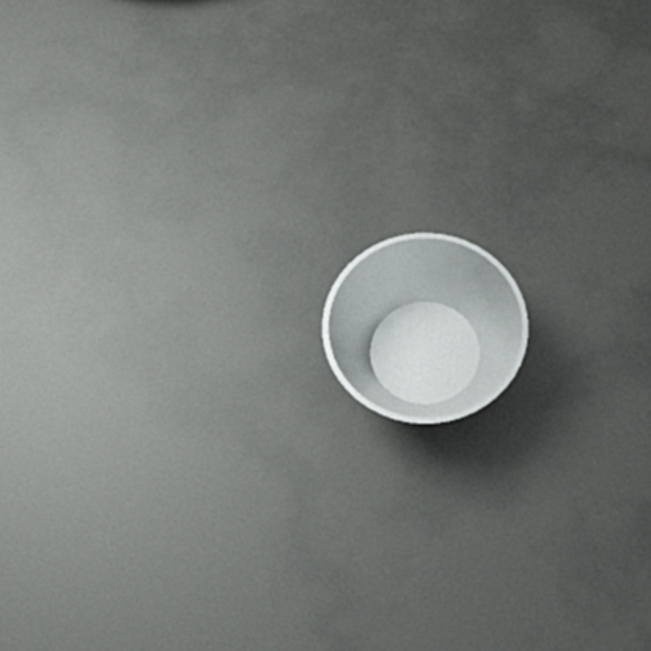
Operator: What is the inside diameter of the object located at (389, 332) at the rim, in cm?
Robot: Approximately 8.6 centimetres.
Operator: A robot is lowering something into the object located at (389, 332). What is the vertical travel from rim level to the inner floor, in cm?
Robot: Approximately 3.4 centimetres.
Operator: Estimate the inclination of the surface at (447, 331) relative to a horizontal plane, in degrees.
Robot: Approximately 0°.
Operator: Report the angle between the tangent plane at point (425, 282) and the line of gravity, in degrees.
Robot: Approximately 29°.
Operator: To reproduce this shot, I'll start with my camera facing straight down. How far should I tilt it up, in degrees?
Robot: Approximately 23°.
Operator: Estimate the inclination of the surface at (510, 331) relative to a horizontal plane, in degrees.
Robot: Approximately 64°.
